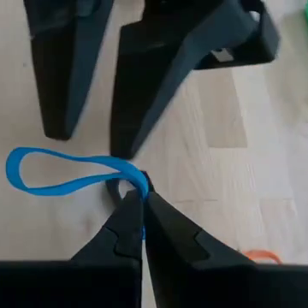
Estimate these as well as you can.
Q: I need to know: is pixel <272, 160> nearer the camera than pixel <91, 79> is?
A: nope
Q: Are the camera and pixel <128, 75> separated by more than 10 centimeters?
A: yep
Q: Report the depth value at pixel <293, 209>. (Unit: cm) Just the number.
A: 28.4
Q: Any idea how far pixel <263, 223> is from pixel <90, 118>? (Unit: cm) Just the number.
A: 18.0
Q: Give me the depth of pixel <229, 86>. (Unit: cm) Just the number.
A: 29.0
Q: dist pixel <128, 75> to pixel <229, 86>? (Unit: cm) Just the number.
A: 19.0
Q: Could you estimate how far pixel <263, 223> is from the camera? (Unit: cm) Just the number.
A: 26.1
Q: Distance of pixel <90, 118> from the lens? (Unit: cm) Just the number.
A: 20.7
